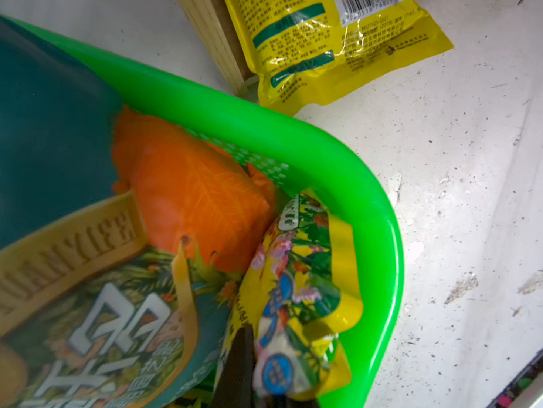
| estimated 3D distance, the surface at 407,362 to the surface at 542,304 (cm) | 11.1 |
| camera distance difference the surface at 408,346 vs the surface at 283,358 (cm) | 14.2 |
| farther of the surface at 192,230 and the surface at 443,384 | surface at 443,384 |
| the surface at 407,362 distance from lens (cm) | 21.0 |
